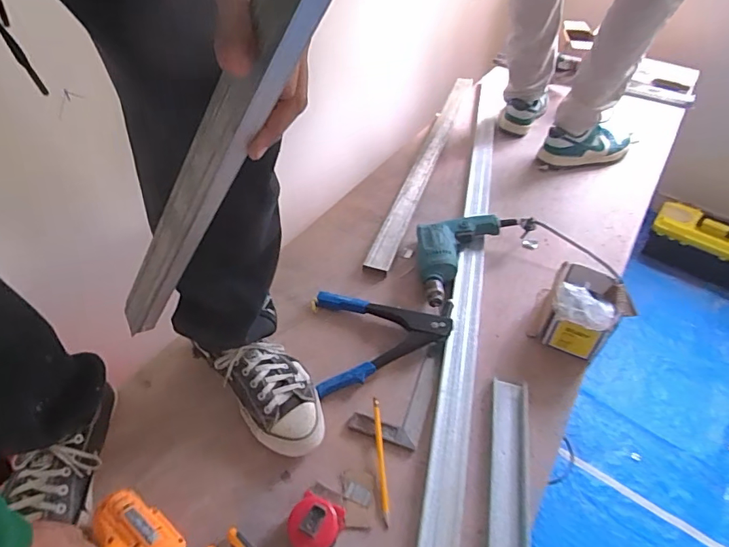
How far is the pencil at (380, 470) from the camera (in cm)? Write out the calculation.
Edges: (375, 397), (387, 527)
Real size across the view ≈ 18.2 cm
Size in the image = √((387 − 375)² + (527 − 397)²) = 131 px
Focal length ≈ 470 px
Depth = focal length × real size ÷ size in the image = 470 × 18.2 ÷ 131 = 65.3 cm
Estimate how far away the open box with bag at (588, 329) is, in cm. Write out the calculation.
Edges: (552, 283), (636, 315)
Real size across the view ≈ 15.5 cm
Size in the image = √((636 − 552)² + (315 − 283)²) = 90 px
Depth = focal length × real size ÷ size in the image = 470 × 15.5 ÷ 90 = 80.9 cm
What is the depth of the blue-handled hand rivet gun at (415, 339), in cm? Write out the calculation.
Edges: (320, 398), (451, 319)
Real size across the view ≈ 26.1 cm
Size in the image = √((451 − 320)² + (398 − 319)²) = 153 px
Depth = focal length × real size ÷ size in the image = 470 × 26.1 ÷ 153 = 80.2 cm
